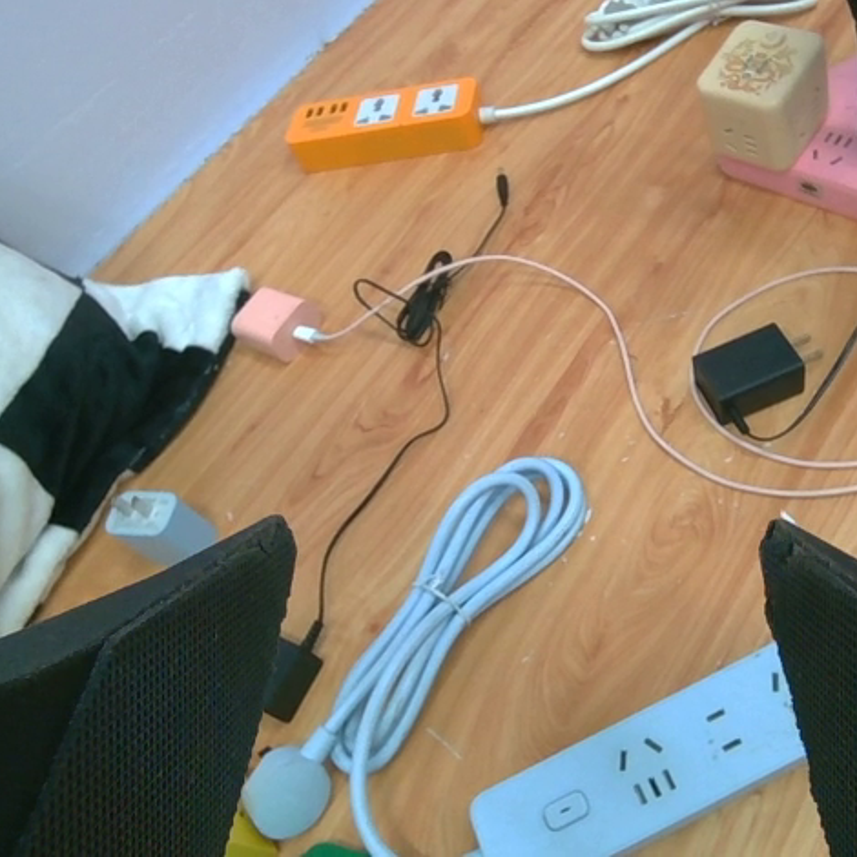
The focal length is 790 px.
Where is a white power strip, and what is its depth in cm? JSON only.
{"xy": [679, 757], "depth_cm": 31.3}
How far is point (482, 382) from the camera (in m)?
0.481
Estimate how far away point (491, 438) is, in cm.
45.7
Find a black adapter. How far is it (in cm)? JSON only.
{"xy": [750, 372], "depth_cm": 40.6}
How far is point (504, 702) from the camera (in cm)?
37.0
